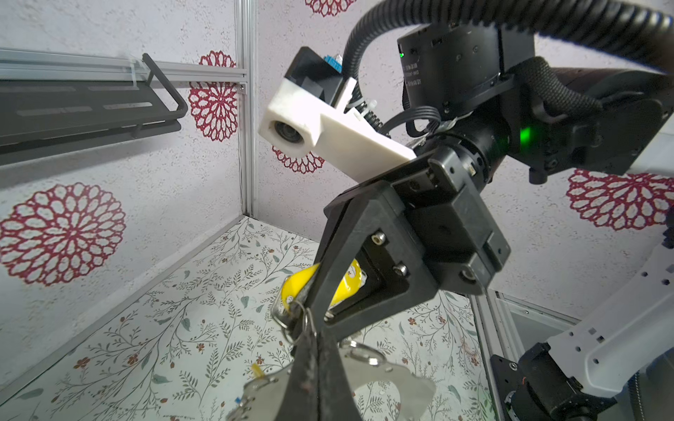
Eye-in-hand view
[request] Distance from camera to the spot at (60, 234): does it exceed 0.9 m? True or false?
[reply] false
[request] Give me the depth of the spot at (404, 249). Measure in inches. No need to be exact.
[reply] roughly 5 in
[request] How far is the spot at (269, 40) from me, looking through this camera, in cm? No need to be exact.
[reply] roughly 62 cm
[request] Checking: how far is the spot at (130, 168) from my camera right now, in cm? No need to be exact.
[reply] roughly 47 cm
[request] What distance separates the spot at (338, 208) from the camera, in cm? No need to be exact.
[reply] roughly 16 cm
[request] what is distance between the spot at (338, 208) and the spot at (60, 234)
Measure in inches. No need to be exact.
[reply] roughly 20 in
